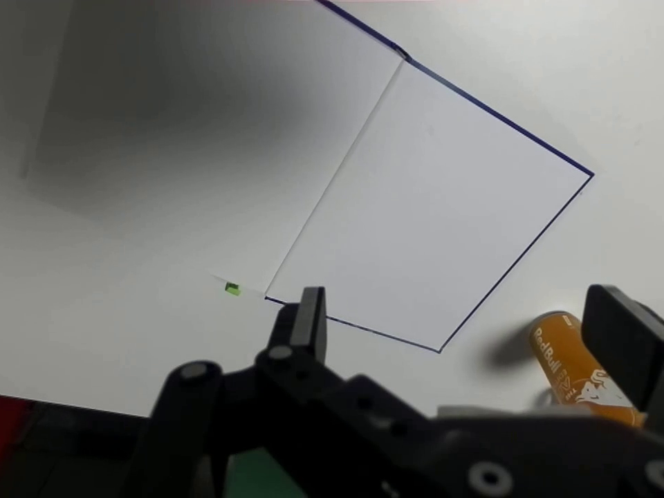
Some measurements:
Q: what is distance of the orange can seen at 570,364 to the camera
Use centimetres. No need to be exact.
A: 42
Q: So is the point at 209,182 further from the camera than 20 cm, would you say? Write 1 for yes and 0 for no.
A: 1
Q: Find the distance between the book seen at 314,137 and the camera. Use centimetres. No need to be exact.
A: 38
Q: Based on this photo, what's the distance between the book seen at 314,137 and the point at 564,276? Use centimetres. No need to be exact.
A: 28
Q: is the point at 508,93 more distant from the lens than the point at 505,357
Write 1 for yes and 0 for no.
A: 0
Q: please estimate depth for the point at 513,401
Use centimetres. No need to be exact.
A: 55
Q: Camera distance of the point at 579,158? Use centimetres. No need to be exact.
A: 39
